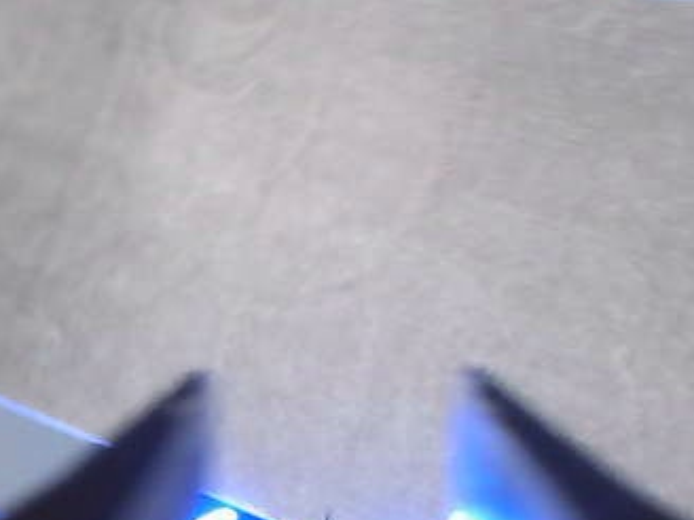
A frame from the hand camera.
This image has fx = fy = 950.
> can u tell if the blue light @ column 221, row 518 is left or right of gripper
left
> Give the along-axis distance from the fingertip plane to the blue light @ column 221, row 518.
0.179 metres
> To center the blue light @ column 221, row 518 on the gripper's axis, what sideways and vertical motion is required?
left: 0.044 metres, down: 0.167 metres
